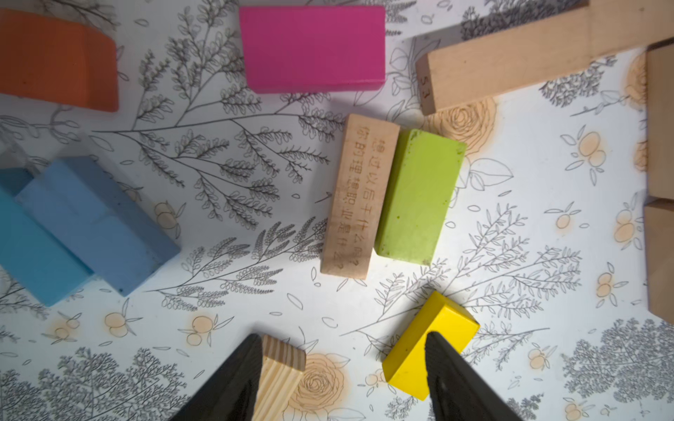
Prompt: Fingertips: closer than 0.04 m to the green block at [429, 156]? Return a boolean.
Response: false

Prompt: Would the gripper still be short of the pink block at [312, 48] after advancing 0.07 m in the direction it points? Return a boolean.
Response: false

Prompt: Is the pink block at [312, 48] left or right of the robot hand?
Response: left

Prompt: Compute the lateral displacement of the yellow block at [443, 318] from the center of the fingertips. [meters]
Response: right by 0.057

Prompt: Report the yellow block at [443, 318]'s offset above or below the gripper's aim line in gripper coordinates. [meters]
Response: down by 0.022

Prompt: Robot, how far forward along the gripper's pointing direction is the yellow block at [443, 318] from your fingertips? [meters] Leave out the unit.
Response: 0.030

